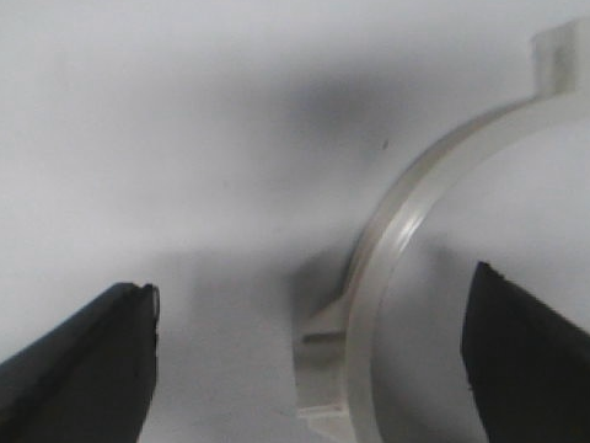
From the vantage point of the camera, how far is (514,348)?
0.10m

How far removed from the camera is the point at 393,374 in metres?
0.15

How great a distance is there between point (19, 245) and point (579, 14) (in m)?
0.15

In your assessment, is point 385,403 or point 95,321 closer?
point 95,321

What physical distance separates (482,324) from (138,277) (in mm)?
83

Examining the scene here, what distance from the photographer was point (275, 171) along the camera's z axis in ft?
0.49

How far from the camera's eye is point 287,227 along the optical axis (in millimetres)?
152

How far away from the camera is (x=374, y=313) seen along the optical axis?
137mm

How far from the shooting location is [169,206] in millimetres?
150

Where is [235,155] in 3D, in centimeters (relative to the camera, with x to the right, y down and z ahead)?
(-1.5, -1.6, 14.9)

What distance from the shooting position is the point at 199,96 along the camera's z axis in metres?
0.15

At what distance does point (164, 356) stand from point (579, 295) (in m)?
0.11

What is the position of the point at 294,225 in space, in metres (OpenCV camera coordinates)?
(0.000, 0.001, 0.152)

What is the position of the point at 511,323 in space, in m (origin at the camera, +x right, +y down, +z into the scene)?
(0.037, 0.017, 0.104)

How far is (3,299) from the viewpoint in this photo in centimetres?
15.2

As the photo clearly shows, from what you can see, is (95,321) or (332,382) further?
(332,382)

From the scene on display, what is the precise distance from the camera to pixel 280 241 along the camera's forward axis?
0.499 ft

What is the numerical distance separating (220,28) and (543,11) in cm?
8.0

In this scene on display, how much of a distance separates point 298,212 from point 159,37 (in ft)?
0.18

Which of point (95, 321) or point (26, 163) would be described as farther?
point (26, 163)
